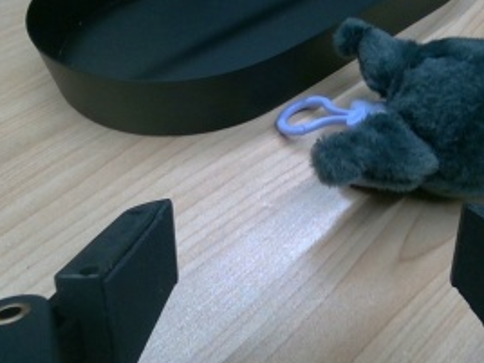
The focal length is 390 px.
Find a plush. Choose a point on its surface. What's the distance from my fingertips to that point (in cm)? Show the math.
Where the fingertips would meet: pixel (309, 228), depth ≈ 11.4 cm
Plush: pixel (461, 138), depth ≈ 13.0 cm
Ahead = object depth − fingertip depth = 13.0 − 11.4 = 1.6 cm
Right of the fingertips ≈ 5.2 cm
Down from the fingertips ≈ -2.9 cm
Straight-line distance = √(ahead² + right² + down²) = √(1.6² + 5.2² + (-2.9)²) = 6.2 cm
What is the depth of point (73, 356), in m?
0.07
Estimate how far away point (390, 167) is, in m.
0.13
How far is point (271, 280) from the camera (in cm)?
14.0
